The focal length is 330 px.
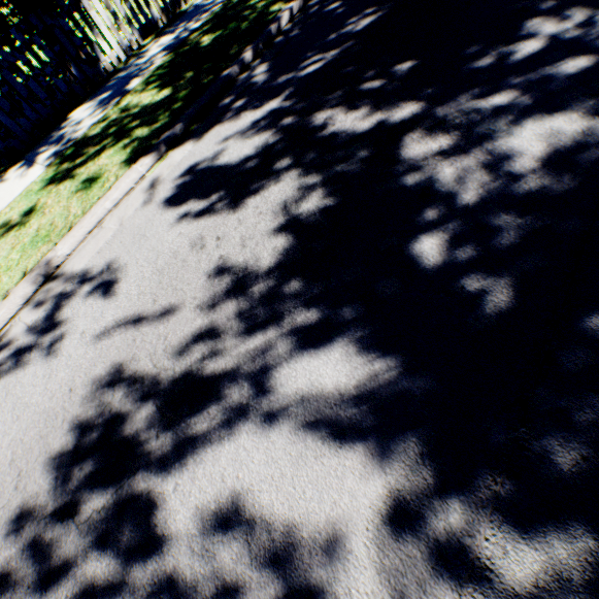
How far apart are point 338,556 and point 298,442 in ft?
1.81

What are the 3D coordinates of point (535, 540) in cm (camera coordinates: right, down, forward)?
(101, 103, 144)

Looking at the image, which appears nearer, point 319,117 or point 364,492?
point 364,492

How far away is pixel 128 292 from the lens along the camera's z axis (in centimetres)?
310

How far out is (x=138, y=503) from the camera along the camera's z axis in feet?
6.76

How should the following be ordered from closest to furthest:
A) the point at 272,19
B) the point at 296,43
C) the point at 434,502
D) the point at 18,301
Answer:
1. the point at 434,502
2. the point at 18,301
3. the point at 296,43
4. the point at 272,19

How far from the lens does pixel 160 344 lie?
2649mm

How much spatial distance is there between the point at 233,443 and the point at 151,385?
862 mm

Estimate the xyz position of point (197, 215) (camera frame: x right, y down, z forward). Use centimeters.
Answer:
(-105, -86, 335)

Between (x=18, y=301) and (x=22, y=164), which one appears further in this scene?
(x=22, y=164)

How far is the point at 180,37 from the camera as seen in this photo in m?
6.06

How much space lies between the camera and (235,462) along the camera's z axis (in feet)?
6.56

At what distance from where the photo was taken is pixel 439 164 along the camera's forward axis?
2660 mm

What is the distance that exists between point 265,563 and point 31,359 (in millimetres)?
2814

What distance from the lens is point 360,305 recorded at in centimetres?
225

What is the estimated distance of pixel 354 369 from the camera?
205 centimetres

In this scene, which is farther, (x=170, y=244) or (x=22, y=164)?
(x=22, y=164)

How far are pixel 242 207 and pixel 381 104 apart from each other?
1.75 m

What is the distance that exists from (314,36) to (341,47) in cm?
71

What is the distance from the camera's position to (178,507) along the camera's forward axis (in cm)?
197

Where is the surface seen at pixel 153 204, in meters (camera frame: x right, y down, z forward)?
(-1.67, -1.09, 3.73)

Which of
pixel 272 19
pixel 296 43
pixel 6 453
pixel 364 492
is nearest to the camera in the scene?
pixel 364 492

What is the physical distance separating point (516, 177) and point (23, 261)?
4.98m
